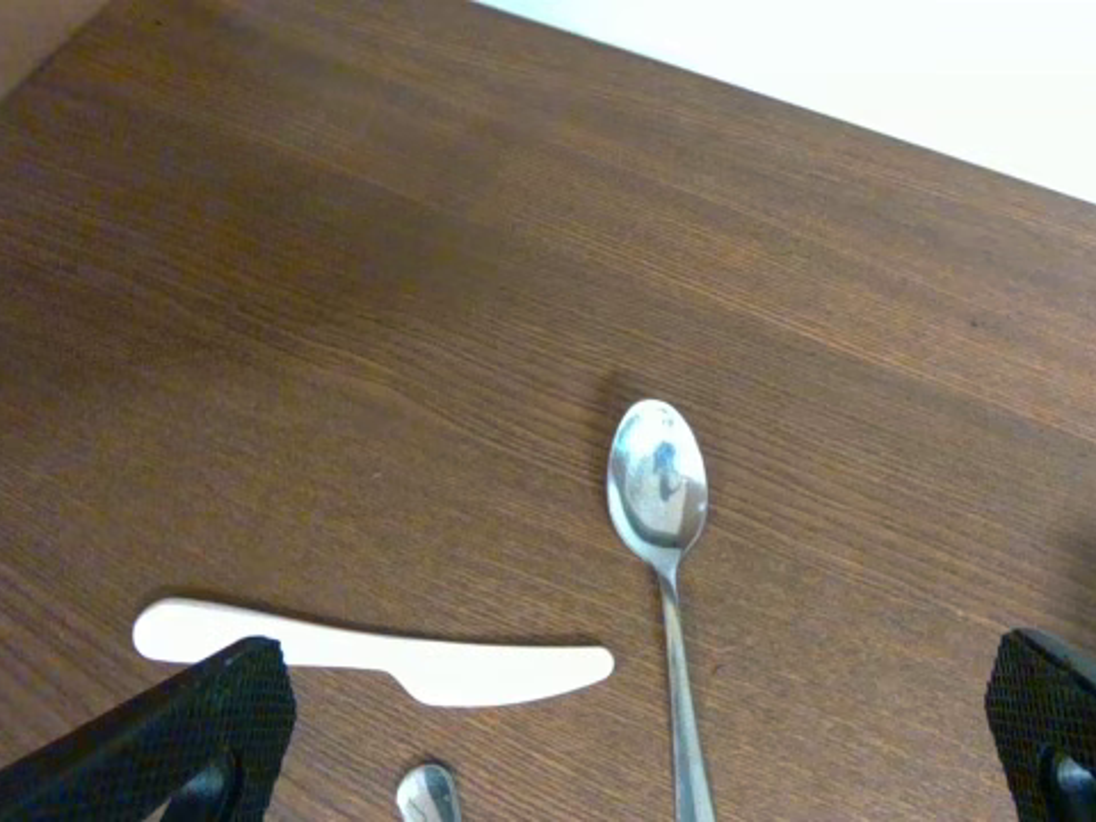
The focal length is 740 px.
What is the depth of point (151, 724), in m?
0.070
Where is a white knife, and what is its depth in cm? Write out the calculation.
Pixel: (457, 674)
Opposite edges: (133, 631), (591, 684)
Size in the image = sqrt((591 - 133)**2 + (684 - 631)**2) = 461 px
Actual size ~ 17.2 cm
Distance = focal length * actual size / size in the image = 740 * 17.2 / 461 = 27.6 cm
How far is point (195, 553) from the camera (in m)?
0.292
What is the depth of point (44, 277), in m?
0.344
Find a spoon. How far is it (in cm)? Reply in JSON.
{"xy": [656, 464], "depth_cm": 29.6}
